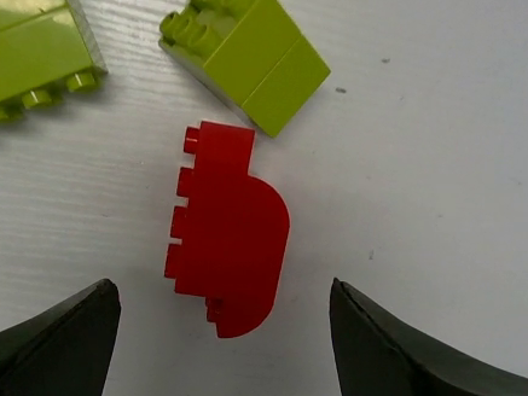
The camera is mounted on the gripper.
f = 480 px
Rotate the picture so its left edge becomes the top. Is the green brick at pixel (300, 71) now above or below the green lego at pixel (7, 39)? below
To find the green lego at pixel (7, 39) in a copy of this photo flipped top-to-bottom, should you look on the left or right? left
